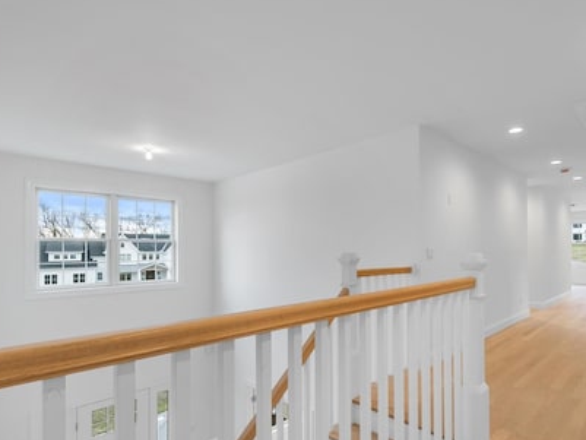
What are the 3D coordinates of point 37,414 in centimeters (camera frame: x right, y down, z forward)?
(-292, 230, 467)

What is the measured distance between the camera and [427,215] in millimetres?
3379

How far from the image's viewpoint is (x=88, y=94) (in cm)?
312

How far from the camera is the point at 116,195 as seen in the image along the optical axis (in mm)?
5665

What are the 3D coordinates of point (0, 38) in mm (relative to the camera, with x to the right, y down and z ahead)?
(-1581, -993, 2405)

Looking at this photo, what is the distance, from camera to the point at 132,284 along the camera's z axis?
5.68m

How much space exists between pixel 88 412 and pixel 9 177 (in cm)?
302

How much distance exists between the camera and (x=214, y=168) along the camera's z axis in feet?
18.0

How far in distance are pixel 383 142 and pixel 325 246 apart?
1415 mm

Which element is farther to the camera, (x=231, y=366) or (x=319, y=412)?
(x=319, y=412)

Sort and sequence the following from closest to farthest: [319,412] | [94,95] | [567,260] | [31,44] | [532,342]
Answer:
1. [319,412]
2. [31,44]
3. [94,95]
4. [532,342]
5. [567,260]

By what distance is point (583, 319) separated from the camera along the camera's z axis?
186 inches

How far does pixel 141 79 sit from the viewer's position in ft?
9.31

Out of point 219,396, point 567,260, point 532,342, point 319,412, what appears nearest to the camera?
point 219,396

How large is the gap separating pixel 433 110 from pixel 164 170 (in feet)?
13.1

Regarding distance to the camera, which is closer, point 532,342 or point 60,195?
point 532,342

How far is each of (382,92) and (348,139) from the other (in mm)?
1147

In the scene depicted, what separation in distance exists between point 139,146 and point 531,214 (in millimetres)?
6413

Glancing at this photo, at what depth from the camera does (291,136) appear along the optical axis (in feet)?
12.9

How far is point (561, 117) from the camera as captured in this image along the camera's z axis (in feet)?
9.89

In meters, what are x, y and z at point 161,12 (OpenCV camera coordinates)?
(-0.63, -1.04, 2.06)

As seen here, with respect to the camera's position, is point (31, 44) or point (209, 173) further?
point (209, 173)

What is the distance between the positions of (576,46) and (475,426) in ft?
7.57
